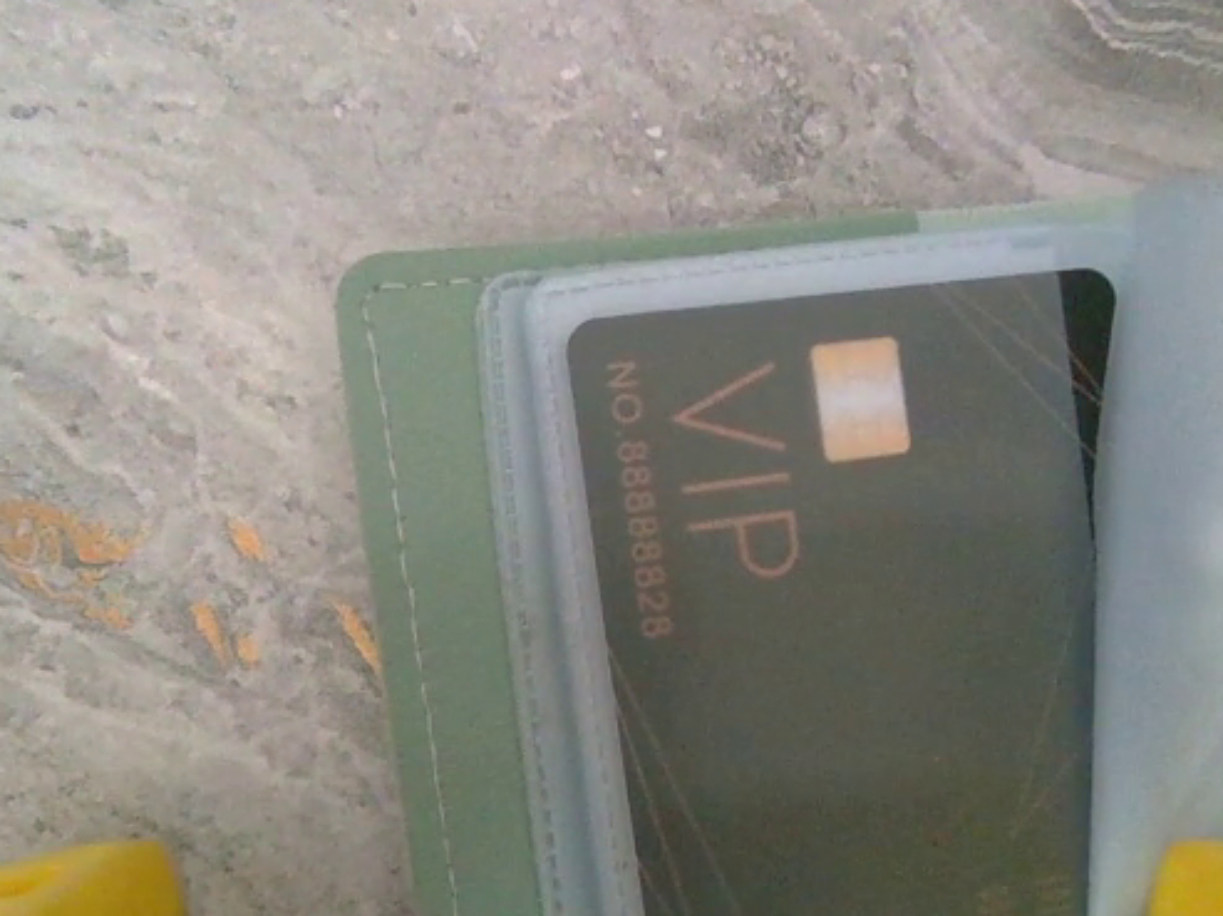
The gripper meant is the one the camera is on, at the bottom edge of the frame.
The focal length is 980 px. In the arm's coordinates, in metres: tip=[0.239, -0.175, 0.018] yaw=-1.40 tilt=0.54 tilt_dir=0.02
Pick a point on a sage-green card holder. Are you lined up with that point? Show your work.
Sage-green card holder: pixel (408, 678)
Where the gripper would land: (660, 896)
Offset right in the picture ≈ -0.024 m
Offset up in the picture ≈ 0.020 m
Picture right, in the arm's axes = (cos(yaw), sin(yaw)) = (cos(-1.40), sin(-1.40)) = (0.170, -0.985)
Picture up, in the arm's axes = (-sin(yaw), cos(yaw)) = (0.985, 0.170)
Move = offset right × picture right + offset up × picture up = -0.024 × (0.170, -0.985) + 0.020 × (0.985, 0.170) = (0.016, 0.027) m
Target = tip + move = (0.239, -0.175) + (0.016, 0.027) = (0.255, -0.148) m
Length of the move = √(0.016² + 0.027²) = 0.031 m
Lined up (within 0.02 m)? 0.031 ≥ 0.02, so no
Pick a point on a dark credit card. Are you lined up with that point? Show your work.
Dark credit card: pixel (881, 728)
Where the gripper would land: (660, 896)
Offset right in the picture ≈ 0.020 m
Offset up in the picture ≈ 0.016 m
Picture right, in the arm's axes = (cos(yaw), sin(yaw)) = (cos(-1.40), sin(-1.40)) = (0.170, -0.985)
Picture up, in the arm's axes = (-sin(yaw), cos(yaw)) = (0.985, 0.170)
Move = offset right × picture right + offset up × picture up = 0.020 × (0.170, -0.985) + 0.016 × (0.985, 0.170) = (0.019, -0.017) m
Target = tip + move = (0.239, -0.175) + (0.019, -0.017) = (0.258, -0.192) m
Length of the move = √(0.019² + (-0.017)²) = 0.025 m
Lined up (within 0.02 m)? 0.025 ≥ 0.02, so no
